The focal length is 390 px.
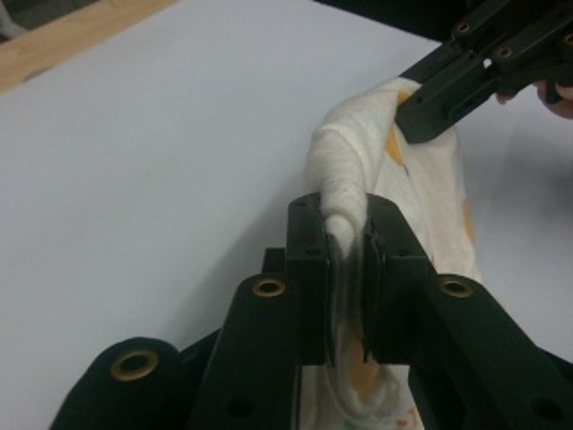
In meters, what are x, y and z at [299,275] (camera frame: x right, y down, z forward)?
(0.003, 0.012, 0.077)

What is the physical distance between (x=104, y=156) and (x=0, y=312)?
115 millimetres

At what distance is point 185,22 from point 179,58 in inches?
2.53

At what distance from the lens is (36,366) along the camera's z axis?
184mm

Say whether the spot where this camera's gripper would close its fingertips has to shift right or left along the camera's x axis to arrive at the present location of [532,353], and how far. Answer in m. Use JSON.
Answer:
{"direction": "right", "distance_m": 0.020}

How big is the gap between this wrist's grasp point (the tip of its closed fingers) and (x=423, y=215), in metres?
0.050

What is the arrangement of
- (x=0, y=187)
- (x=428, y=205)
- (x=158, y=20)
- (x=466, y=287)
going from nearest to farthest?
(x=466, y=287) → (x=428, y=205) → (x=0, y=187) → (x=158, y=20)

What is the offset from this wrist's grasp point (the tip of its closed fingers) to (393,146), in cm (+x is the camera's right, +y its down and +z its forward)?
(2.6, -2.9, 3.7)

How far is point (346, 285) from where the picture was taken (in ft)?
0.277

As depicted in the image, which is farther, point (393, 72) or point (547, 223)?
point (393, 72)

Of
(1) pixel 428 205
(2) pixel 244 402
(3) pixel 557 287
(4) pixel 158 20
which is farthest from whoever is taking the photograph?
(4) pixel 158 20

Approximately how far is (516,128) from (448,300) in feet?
1.021

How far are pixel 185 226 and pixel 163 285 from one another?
0.133ft

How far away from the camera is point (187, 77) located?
0.332 m

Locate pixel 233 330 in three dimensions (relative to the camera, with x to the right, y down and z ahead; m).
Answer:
(-0.008, 0.018, 0.061)

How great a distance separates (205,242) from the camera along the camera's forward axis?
0.231 meters

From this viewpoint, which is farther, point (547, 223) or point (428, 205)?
point (547, 223)

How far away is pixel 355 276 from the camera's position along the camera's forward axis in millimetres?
85

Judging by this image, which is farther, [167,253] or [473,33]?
[167,253]

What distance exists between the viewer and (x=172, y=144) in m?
0.282

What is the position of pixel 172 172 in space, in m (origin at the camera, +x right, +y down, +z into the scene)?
(-0.076, -0.028, 0.264)

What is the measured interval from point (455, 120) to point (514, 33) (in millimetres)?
51

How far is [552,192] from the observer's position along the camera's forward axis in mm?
273

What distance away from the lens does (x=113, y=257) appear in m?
0.222

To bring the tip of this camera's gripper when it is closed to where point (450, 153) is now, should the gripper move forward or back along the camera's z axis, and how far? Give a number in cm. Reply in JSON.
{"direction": "forward", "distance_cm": 5.6}

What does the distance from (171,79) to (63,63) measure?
3.68 inches

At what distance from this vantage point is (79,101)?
0.306 m
